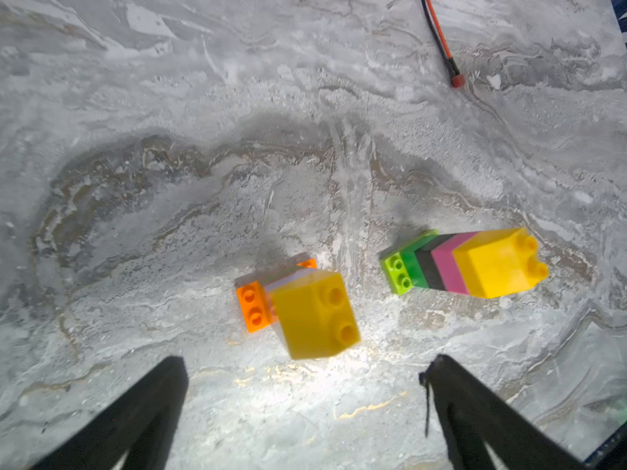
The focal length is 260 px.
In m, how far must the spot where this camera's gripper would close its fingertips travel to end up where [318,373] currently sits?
0.126

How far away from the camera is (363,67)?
0.787 ft

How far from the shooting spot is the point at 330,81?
229mm

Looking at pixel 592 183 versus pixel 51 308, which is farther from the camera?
pixel 592 183

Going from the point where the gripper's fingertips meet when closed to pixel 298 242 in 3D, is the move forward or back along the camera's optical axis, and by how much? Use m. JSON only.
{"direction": "forward", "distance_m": 0.114}

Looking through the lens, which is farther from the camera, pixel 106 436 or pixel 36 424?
pixel 36 424

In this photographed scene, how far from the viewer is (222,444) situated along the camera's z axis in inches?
7.37

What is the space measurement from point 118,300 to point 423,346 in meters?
0.243

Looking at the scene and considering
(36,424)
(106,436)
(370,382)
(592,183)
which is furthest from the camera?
(592,183)

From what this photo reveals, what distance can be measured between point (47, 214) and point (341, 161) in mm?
209

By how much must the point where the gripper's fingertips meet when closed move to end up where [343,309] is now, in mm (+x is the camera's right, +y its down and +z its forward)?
(15, -14, 26)

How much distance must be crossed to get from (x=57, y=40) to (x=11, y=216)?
0.375 feet

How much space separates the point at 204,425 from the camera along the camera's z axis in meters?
0.184

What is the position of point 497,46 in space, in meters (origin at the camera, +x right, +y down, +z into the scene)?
(0.212, -0.203, 0.296)

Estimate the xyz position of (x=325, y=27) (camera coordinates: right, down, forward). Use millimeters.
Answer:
(11, -177, 231)

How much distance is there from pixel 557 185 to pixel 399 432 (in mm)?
310

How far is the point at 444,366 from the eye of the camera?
0.304 feet

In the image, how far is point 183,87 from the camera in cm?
19.1

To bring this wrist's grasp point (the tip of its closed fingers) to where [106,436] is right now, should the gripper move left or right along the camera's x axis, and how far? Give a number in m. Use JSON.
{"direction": "left", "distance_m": 0.046}

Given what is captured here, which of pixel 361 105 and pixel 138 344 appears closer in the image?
pixel 138 344

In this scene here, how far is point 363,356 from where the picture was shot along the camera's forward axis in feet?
0.732

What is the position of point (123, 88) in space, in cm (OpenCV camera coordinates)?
(-13.5, -9.7, 17.9)

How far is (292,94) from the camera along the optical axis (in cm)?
21.7

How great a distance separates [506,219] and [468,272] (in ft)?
0.507

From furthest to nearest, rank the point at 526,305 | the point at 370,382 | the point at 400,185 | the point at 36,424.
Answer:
the point at 526,305, the point at 400,185, the point at 370,382, the point at 36,424

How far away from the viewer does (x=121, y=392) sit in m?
0.171

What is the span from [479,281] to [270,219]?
0.148 metres
